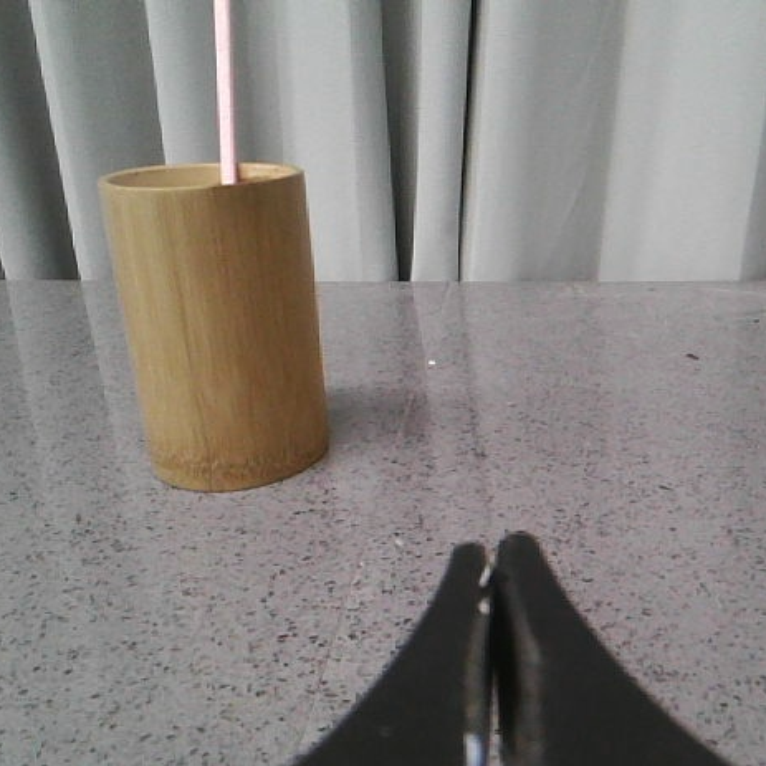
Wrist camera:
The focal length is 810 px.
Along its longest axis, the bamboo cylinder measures 5.8 inches.
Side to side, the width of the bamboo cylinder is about 3.0 inches.
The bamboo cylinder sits 12.3 inches from the camera.
